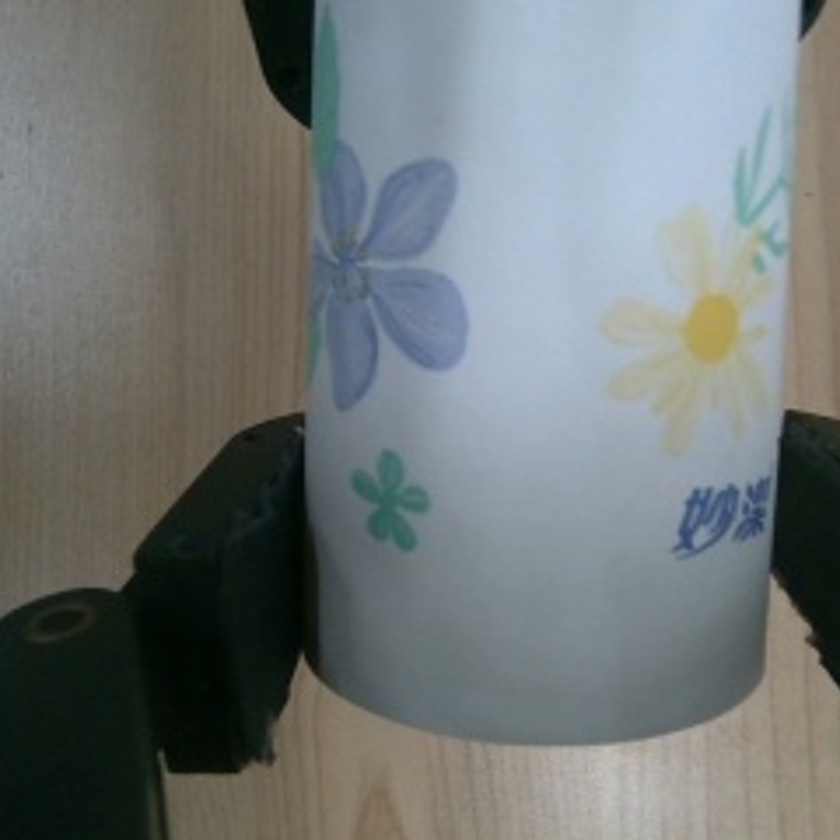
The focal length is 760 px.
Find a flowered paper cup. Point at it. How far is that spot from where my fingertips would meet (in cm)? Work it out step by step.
Where the fingertips would meet: pixel (541, 463), depth ≈ 11.2 cm
Flowered paper cup: pixel (551, 138), depth ≈ 6.5 cm
Ahead = object depth - fingertip depth = 6.5 - 11.2 = -4.7 cm
Right of the fingertips ≈ -0.3 cm
Down from the fingertips ≈ -3.0 cm
Straight-line distance = √(ahead² + right² + down²) = √((-4.7)² + (-0.3)² + (-3.0)²) = 5.6 cm
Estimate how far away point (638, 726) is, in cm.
7.4
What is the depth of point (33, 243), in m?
0.157
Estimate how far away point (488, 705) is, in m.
0.072
